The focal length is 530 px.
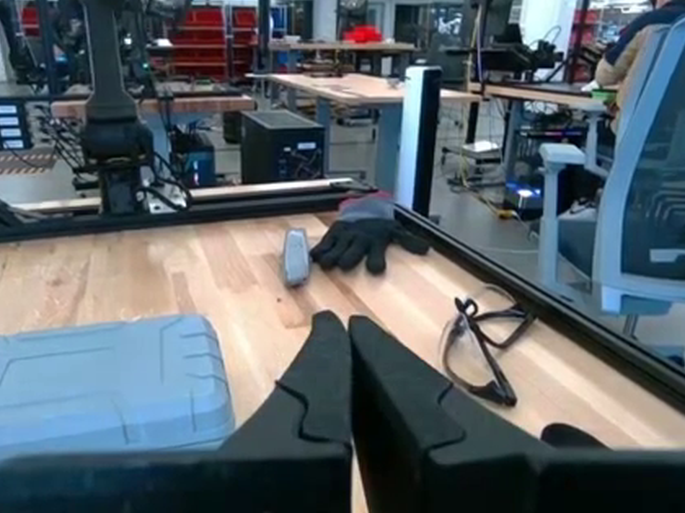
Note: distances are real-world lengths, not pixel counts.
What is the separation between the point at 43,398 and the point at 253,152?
2128 millimetres

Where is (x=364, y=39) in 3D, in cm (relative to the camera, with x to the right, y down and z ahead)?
(15.5, -160.0, 394.5)

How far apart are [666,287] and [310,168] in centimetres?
163.1

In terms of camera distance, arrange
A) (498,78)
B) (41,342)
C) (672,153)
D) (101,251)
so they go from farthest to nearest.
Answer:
(498,78) > (672,153) > (101,251) > (41,342)

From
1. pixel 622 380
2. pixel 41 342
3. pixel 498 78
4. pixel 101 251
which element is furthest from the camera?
pixel 498 78

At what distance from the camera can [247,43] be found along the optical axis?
3.792 m

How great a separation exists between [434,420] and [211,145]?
8.869 feet

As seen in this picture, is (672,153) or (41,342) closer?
(41,342)

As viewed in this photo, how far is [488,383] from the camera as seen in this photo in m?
0.390

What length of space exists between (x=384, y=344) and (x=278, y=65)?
13.540 ft

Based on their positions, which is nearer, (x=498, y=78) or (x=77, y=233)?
(x=77, y=233)

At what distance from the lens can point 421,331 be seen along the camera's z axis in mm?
476

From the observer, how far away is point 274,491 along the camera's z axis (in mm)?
35

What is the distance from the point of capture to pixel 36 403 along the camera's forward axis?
10.67 inches

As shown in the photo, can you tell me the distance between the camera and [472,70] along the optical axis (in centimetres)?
296.5

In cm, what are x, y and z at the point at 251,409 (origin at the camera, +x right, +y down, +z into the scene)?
(-6.3, 10.7, 36.5)

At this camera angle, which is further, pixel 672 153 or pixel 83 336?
pixel 672 153

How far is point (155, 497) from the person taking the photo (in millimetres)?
34

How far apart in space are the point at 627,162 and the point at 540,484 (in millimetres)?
863

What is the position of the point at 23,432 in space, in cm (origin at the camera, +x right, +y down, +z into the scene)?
(-16.1, 8.9, 25.4)

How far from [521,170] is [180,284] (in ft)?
10.051

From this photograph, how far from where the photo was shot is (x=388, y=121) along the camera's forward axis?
2631 mm

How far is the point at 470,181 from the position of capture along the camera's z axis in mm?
3557
